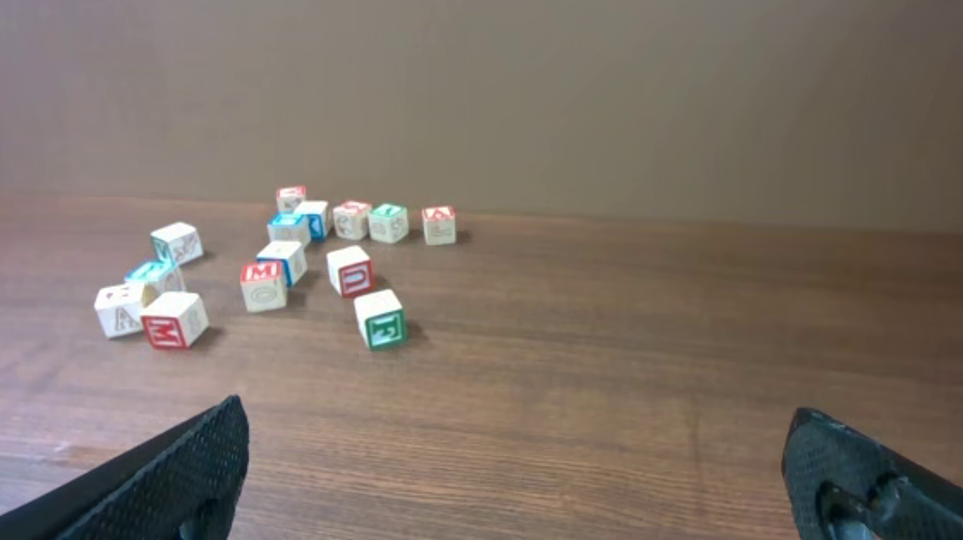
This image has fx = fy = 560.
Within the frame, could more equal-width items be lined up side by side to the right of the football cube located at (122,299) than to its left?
yes

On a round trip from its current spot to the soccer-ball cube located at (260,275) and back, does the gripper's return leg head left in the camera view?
no

